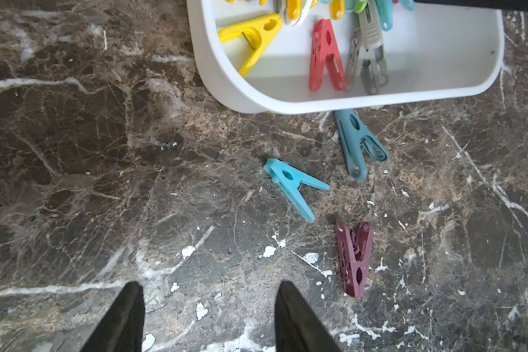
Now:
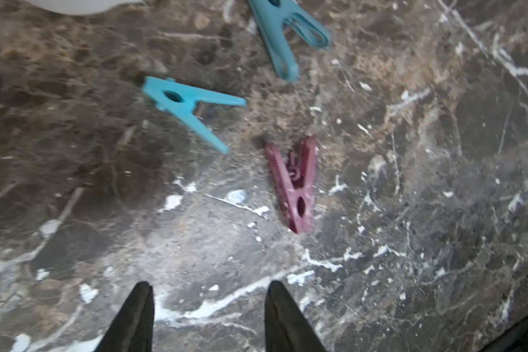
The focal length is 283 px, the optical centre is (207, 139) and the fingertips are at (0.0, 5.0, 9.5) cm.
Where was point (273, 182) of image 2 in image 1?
[337, 252]
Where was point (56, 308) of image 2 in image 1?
[177, 318]
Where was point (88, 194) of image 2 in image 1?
[217, 232]
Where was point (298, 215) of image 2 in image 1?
[357, 283]
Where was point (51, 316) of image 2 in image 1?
[173, 324]
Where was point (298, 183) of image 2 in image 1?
[357, 257]
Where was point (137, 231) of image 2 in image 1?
[242, 269]
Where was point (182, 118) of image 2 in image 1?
[289, 191]
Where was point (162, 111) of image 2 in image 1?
[275, 183]
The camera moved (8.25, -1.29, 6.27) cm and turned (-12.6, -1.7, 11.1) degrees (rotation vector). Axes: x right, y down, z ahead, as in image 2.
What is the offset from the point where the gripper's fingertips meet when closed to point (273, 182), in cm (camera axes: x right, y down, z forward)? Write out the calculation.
Match in image 1: (337, 252)
Lens distortion: small
Corrected for the turn = (337, 252) rotated by (12.6, 1.7, -11.1) degrees = (353, 160)
Disparity in x = 353 − 273 = 80 px
Pixels from centre = 353 − 207 = 146 px
Depth = (focal length × move right − pixels from centre × move ahead) / disparity = (283 × 8.25 − 146 × 6.27) / 80 = (2334.75 − 915.42) / 80 = 1419.33 / 80 = 17.7 cm
Right of the camera ≈ 4.1 cm
Down from the camera ≈ 2.5 cm
From the fingertips = (right, down, depth) − fingertips = (4.1, 2.5, 17.7) − (0.0, 5.0, 9.5) = (4.1, -2.5, 8.2) cm
Between the fingers? no
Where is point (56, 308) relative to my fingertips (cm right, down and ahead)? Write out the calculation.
Match in image 1: (177, 318)
Lens distortion: small
Corrected for the turn = (177, 318) rotated by (12.6, 1.7, -11.1) degrees = (214, 242)
Disparity in x = 214 − 56 = 158 px
Pixels from centre = 214 − 207 = 7 px
Depth = (focal length × move right − pixels from centre × move ahead) / disparity = (283 × 8.25 − 7 × 6.27) / 158 = (2334.75 − 43.89) / 158 = 2290.86 / 158 = 14.5 cm
Right of the camera ≈ -7.8 cm
Down from the camera ≈ 8.1 cm
From the fingertips = (right, down, depth) − fingertips = (-7.8, 8.1, 14.5) − (0.0, 5.0, 9.5) = (-7.8, 3.1, 5.0) cm
Between the fingers? no
